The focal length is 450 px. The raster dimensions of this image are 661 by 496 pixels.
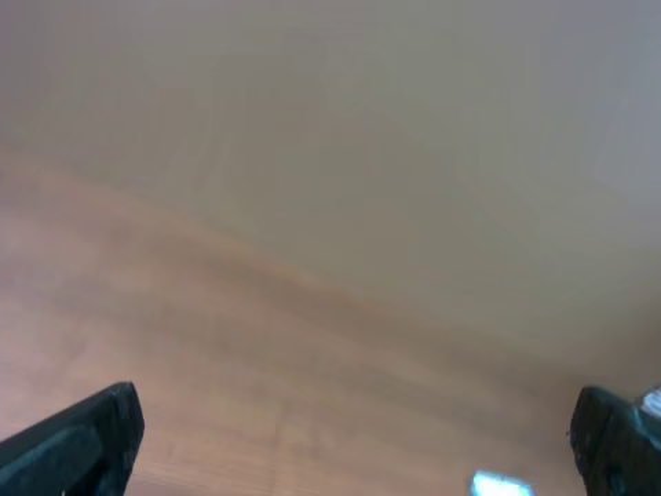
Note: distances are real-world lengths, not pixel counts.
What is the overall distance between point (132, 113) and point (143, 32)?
9.5 centimetres

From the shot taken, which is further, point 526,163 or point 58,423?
point 526,163

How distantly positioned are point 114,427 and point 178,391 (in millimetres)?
292

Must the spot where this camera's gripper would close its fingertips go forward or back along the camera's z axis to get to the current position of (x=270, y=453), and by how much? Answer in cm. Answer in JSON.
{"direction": "forward", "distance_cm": 24.8}

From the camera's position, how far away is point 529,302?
2.290 feet

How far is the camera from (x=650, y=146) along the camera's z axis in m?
0.599

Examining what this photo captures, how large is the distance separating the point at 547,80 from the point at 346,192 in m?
0.300

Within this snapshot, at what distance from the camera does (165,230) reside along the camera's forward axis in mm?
575

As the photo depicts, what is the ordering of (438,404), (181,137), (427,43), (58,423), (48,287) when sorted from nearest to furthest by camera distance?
(58,423), (48,287), (438,404), (427,43), (181,137)

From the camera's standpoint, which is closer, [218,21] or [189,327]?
[189,327]

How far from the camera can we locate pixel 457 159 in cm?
59.7

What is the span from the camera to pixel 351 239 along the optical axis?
640 mm

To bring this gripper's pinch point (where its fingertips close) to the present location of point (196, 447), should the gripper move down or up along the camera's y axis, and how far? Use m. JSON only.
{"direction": "down", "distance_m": 0.107}

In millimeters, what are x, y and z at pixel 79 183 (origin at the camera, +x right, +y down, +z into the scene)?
(-313, -80, 581)

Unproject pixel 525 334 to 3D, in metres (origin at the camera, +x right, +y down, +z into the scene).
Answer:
(0.327, 0.144, 0.724)

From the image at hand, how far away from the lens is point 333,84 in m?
0.553

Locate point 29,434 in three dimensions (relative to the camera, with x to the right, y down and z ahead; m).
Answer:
(-0.046, 0.029, 0.071)

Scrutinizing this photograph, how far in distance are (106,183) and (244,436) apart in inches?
15.89

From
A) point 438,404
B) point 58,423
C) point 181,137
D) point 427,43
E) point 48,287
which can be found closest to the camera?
point 58,423

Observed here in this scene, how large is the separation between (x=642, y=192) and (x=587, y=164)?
0.107 metres

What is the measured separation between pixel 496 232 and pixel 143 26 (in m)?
0.526

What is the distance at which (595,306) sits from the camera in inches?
27.90

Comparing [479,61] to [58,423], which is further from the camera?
[479,61]

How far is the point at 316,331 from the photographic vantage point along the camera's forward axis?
52.3 cm

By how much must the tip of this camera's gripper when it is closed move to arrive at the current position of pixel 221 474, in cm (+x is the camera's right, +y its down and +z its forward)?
(-8.1, 12.2, 21.6)

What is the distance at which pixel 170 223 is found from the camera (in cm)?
59.3

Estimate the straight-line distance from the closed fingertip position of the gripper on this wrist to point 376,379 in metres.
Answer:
0.414
